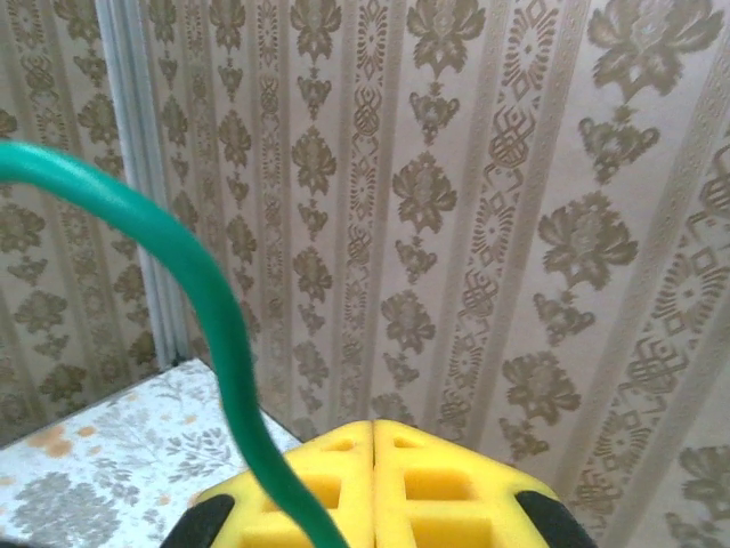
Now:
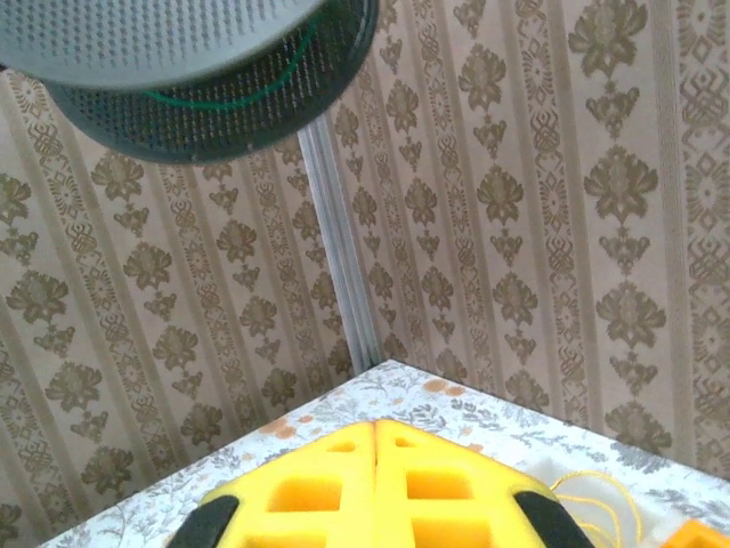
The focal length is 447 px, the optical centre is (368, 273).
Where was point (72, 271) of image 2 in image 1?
out of view
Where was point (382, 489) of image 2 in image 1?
on the gripper
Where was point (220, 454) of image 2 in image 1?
out of view
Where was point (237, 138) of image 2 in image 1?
out of view
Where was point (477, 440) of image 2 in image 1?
hidden
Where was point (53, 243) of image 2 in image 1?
out of view
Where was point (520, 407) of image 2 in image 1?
hidden
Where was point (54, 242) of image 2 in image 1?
out of view
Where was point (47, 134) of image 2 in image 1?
out of view
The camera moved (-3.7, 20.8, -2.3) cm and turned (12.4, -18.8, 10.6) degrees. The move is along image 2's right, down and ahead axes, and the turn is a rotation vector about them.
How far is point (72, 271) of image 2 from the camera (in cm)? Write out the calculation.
Match in image 1: out of view, so can't triangulate
Depth by eye ~ 61.1 cm
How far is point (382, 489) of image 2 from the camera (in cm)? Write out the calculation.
Match in image 1: it moves with the camera, so can't triangulate
Depth by eye ~ 6.4 cm
